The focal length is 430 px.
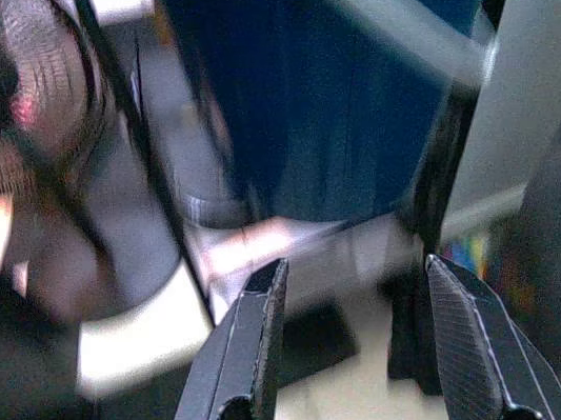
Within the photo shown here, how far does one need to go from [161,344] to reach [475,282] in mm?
821

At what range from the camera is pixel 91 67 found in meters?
0.627

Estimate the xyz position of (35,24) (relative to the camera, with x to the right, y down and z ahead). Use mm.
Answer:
(-313, -237, 571)

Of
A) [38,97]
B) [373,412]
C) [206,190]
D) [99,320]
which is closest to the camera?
[206,190]

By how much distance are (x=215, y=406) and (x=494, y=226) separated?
34.34 inches

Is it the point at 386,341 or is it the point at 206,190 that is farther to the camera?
the point at 386,341

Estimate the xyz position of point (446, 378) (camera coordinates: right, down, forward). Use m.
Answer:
(0.035, 0.036, 0.088)

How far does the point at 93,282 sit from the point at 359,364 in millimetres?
573

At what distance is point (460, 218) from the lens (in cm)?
81.0

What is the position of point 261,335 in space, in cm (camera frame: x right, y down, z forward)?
(-0.3, 2.3, 7.8)

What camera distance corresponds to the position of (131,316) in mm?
875

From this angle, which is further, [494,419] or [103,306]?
[103,306]

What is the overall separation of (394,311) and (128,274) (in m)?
0.557

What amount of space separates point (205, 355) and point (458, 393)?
4.9 cm

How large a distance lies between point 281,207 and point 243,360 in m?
0.381

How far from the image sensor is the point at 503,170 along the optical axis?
0.753 metres

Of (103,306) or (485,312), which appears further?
(103,306)

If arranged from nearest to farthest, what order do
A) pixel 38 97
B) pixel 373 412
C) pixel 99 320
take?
pixel 38 97, pixel 373 412, pixel 99 320

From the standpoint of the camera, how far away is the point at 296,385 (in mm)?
768

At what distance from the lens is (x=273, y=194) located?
440mm

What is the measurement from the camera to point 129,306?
884mm

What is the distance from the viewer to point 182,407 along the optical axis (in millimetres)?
70

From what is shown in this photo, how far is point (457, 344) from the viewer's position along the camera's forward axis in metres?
0.084
